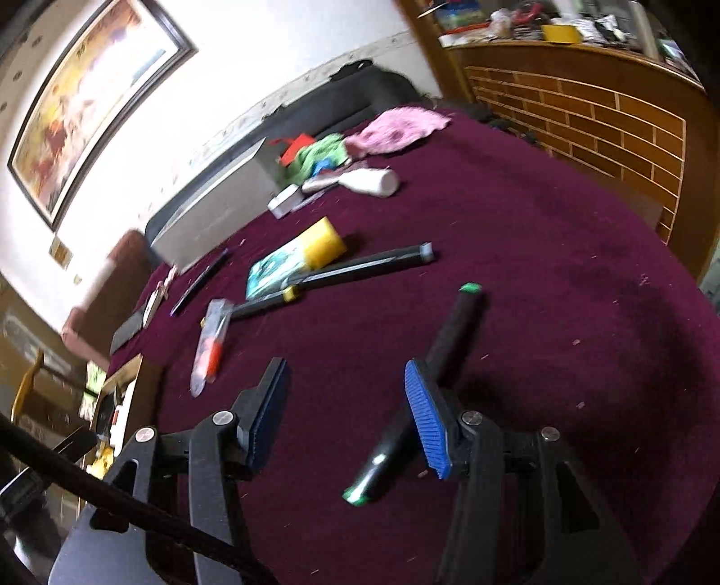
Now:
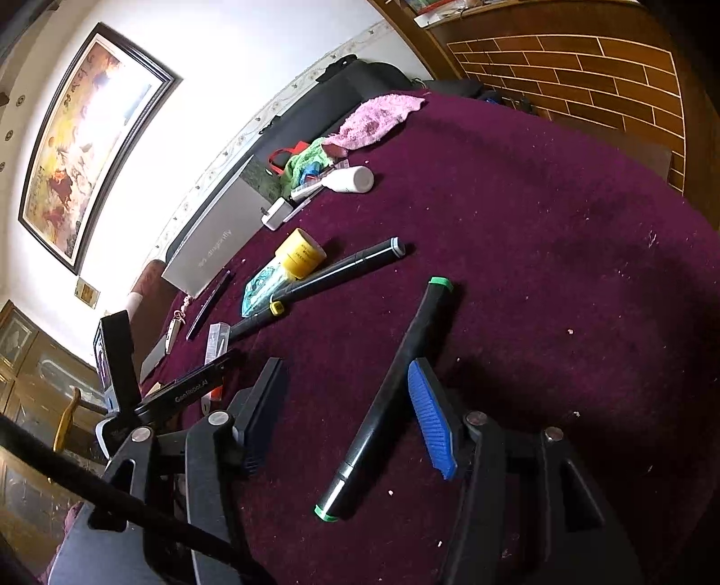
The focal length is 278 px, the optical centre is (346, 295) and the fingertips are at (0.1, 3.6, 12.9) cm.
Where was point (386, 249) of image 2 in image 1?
[416, 253]
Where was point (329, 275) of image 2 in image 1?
[354, 269]
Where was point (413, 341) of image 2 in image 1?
[449, 341]
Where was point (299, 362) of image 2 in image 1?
[314, 350]
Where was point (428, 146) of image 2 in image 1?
[452, 164]
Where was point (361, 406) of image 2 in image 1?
[388, 397]
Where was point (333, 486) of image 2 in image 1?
[366, 470]
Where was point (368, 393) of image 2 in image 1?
[393, 386]
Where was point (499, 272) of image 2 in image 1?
[521, 289]
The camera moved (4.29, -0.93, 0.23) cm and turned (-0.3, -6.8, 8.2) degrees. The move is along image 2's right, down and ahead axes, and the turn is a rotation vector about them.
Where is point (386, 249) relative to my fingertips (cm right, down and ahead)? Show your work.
Same point in image 1: (416, 253)
Lens distortion: small
With the camera's turn undone = (416, 253) rotated by (0.3, 6.8, -8.2) degrees = (445, 238)
Disparity in x = 445 − 386 = 59 px
Pixels from centre = 445 − 346 = 99 px
Depth = (focal length × move right − pixels from centre × move ahead) / disparity = (278 × 4.29 − 99 × 0.23) / 59 = (1192.62 − 22.77) / 59 = 1169.85 / 59 = 19.8 cm
Right of the camera = (x − centre x) × depth / focal length = (386 − 346) × 19.8 / 278 = 2.8 cm
Down from the camera = (y − centre y) × depth / focal length = (249 − 295) × 19.8 / 278 = -3.3 cm
From the fingertips = (right, down, depth) − fingertips = (2.8, -3.3, 19.8) − (0.1, 3.6, 12.9) = (2.7, -6.9, 6.9) cm
Would the fingertips close on that exact spot? no
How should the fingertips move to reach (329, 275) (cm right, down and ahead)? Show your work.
Same point in image 1: (354, 269)
Lens distortion: small
With the camera's turn undone = (354, 269) rotated by (0.3, 6.8, -8.2) degrees = (383, 264)
Disparity in x = 383 − 329 = 54 px
Pixels from centre = 383 − 346 = 37 px
Depth = (focal length × move right − pixels from centre × move ahead) / disparity = (278 × 4.29 − 37 × 0.23) / 54 = (1192.62 − 8.51) / 54 = 1184.11 / 54 = 21.9 cm
Right of the camera = (x − centre x) × depth / focal length = (329 − 346) × 21.9 / 278 = -1.3 cm
Down from the camera = (y − centre y) × depth / focal length = (275 − 295) × 21.9 / 278 = -1.6 cm
From the fingertips = (right, down, depth) − fingertips = (-1.3, -1.6, 21.9) − (0.1, 3.6, 12.9) = (-1.4, -5.2, 9.0) cm
Would the fingertips close on that exact spot? no
